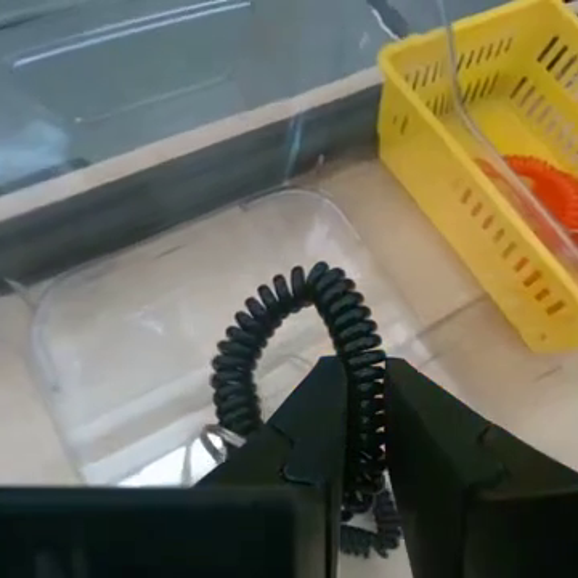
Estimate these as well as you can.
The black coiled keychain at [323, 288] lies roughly 2.3cm from the fingertips.
